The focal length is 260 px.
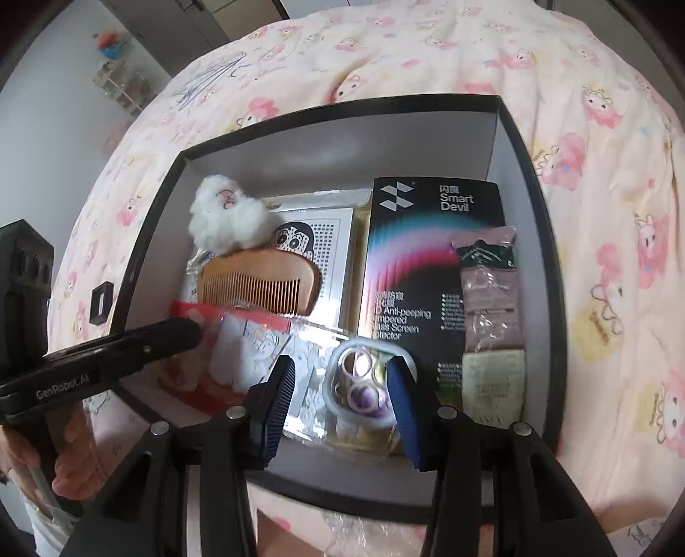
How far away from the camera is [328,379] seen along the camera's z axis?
0.494 feet

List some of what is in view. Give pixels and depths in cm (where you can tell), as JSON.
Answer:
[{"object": "white dotted card", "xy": [329, 248], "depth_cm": 19.1}, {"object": "soft pink cartoon-print bed cover", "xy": [600, 215]}]

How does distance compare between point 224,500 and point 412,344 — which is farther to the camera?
point 412,344

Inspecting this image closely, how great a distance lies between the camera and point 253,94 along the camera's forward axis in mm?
298

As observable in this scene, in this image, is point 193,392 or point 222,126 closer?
point 193,392

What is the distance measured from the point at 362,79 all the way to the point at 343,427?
0.394 meters

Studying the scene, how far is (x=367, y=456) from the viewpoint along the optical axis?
0.137 metres

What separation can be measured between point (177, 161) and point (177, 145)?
35.8 cm

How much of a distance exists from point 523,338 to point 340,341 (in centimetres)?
10.7

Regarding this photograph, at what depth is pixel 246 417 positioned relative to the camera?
2.94 inches

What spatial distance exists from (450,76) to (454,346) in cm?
32.3

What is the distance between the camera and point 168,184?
0.207 metres

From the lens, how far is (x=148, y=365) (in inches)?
7.61

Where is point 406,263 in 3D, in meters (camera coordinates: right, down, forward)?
(0.043, -0.019, 0.171)

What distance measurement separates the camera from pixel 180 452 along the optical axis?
0.061 meters

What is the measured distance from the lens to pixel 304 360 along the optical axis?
0.161 m

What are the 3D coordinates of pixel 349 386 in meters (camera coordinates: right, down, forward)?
(0.005, 0.054, 0.145)

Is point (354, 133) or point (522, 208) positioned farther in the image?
point (354, 133)
